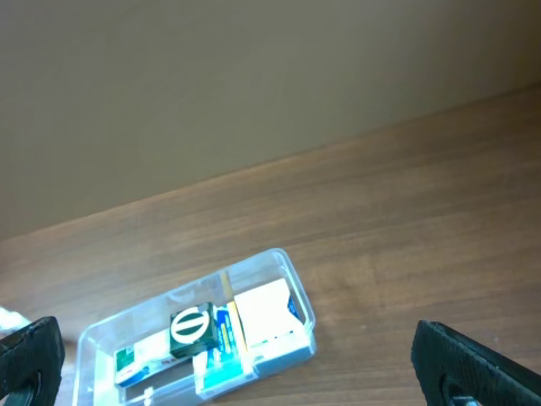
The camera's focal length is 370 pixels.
depth of the surface at (389, 197)
A rough figure will do. Tell me briefly.
Answer:
Depth: 641mm.
Give me the depth of the surface at (227, 377). A rough figure will do. Tell me briefly.
Answer:
I'd estimate 466mm.
Seen from the camera, which is farther off, the surface at (426, 270) or the surface at (162, 261)? Tell me briefly.
Answer:
My answer is the surface at (162, 261).
Who is nearer to the camera, the surface at (329, 77) or the surface at (442, 316)? Tell me briefly.
Answer:
Looks like the surface at (442, 316).
